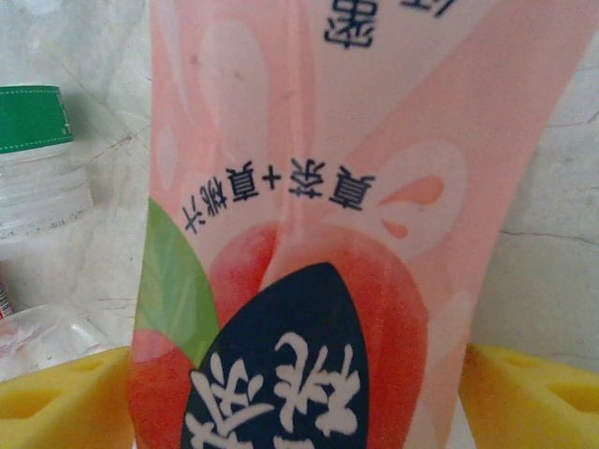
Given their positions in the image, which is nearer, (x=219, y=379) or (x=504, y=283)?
(x=219, y=379)

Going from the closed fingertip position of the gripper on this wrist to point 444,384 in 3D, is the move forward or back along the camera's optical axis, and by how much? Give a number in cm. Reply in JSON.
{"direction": "back", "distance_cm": 2.9}

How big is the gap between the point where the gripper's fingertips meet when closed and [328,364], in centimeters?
4.1

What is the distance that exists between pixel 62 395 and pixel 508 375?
8.5cm

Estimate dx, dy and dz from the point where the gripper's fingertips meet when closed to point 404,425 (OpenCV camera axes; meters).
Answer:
(0.017, -0.002, -0.032)

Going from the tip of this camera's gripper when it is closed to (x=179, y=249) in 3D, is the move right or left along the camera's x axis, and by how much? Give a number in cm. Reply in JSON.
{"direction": "left", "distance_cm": 2.0}

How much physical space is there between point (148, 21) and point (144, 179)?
0.173ft

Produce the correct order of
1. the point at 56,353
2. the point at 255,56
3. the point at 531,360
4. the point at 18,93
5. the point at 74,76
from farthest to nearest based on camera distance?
the point at 56,353, the point at 74,76, the point at 18,93, the point at 531,360, the point at 255,56

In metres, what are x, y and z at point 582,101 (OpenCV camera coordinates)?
(0.063, -0.027, 0.080)

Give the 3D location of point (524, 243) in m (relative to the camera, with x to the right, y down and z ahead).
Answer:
(0.057, 0.004, 0.090)

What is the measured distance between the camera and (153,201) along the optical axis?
62 millimetres

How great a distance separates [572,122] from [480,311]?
51 millimetres

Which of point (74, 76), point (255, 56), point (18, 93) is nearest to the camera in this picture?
point (255, 56)

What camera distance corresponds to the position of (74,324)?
17.3 centimetres

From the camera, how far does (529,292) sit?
3.64 inches

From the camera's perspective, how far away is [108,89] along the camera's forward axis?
132mm

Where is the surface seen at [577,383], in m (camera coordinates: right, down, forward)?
(0.054, 0.030, 0.069)

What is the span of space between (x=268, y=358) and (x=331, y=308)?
0.040ft

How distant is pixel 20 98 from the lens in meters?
0.113

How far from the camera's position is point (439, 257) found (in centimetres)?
5.6

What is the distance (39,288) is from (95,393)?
137 mm

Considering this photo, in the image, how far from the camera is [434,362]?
6.1 centimetres

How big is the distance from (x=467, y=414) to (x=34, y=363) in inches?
8.37

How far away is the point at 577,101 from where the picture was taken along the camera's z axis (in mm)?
80

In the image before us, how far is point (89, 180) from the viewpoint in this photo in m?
0.147

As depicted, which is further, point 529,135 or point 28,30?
point 28,30

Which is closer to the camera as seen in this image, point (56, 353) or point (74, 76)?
point (74, 76)
